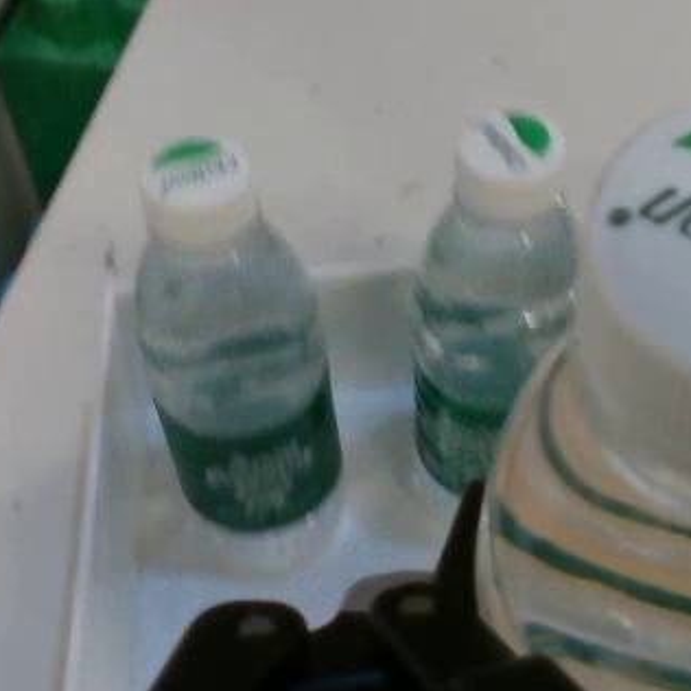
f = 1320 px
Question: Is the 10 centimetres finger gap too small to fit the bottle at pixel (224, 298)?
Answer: nope

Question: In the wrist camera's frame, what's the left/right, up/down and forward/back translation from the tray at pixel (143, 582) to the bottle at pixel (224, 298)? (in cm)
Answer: right: 4.7 centimetres / up: 10.5 centimetres / back: 10.9 centimetres

